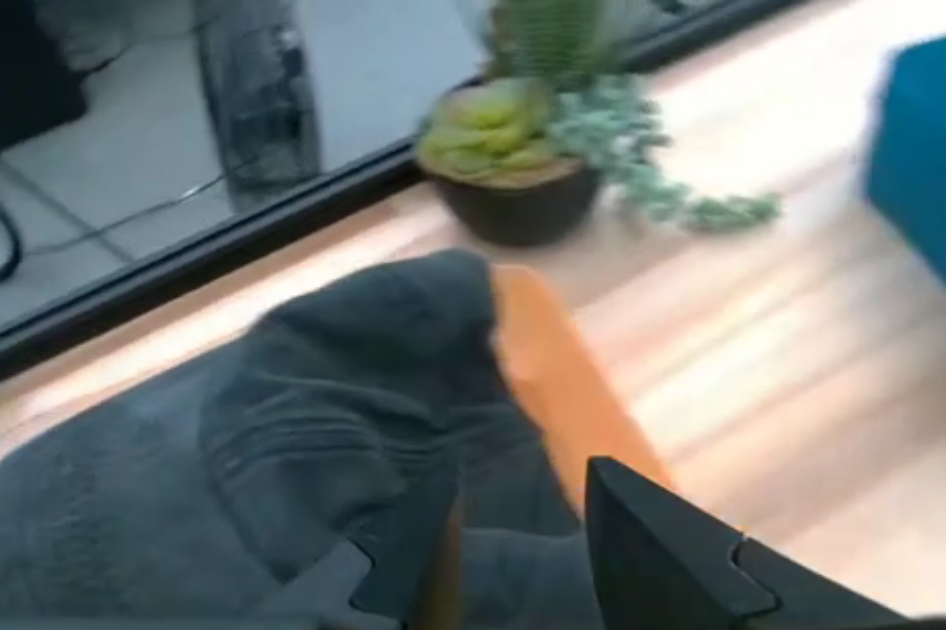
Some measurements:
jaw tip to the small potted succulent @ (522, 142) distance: 230 mm
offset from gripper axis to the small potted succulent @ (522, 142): 14 mm right, 52 mm up
